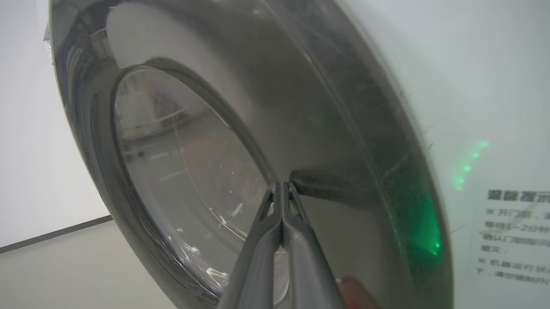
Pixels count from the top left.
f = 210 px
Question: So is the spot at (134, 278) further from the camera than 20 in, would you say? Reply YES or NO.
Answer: YES

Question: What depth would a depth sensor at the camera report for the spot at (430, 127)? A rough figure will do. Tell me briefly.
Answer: About 4 in.

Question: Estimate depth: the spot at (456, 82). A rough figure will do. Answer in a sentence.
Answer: It's about 3 in away.

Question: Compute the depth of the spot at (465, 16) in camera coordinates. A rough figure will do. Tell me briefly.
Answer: Maybe 3 in.

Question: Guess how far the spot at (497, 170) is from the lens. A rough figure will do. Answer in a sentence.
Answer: The camera is 4 in from the spot at (497, 170).

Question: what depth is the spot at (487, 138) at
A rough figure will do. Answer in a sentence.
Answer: I'd estimate 3 in.

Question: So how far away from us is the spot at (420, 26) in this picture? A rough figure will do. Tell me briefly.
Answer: Looks like 3 in.

